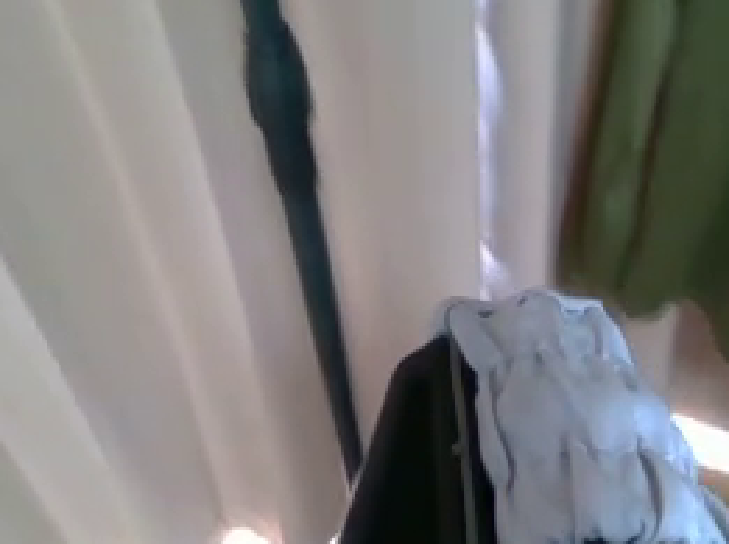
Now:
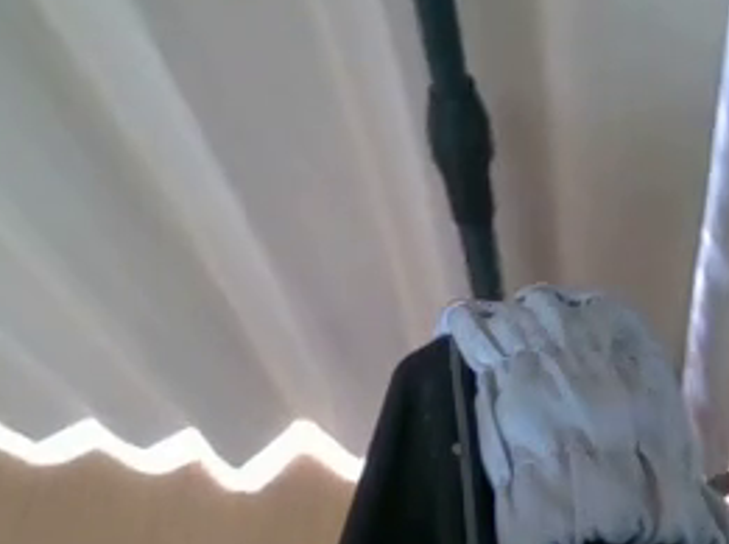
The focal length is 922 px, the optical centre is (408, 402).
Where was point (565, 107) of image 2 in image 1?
[331, 146]
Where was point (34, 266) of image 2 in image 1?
out of view
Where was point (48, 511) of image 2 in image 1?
out of view
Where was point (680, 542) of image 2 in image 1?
on the gripper
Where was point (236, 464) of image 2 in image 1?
out of view
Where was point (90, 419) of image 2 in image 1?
out of view
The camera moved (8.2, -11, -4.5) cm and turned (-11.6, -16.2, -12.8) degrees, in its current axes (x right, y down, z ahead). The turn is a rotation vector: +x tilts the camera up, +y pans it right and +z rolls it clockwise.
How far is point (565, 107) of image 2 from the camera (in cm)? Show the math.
Match in image 1: (331, 146)
Lens distortion: small
With the camera's turn undone = (331, 146) rotated by (11.6, 16.2, 12.8) degrees = (687, -61)
Disparity in y = -61 - 107 = -168 px
Pixels from centre = -61 - 402 = -463 px
Depth = (focal length × move down - pixels from centre × move ahead) / disparity = (922 × (-11) - (-463) × (-4.5)) / (-168) = (-10142 - 2083.5) / (-168) = -12225.5 / (-168) = 72.8 cm
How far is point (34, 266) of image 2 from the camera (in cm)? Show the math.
Match in image 1: out of view, so can't triangulate
Depth ≈ 93.8 cm
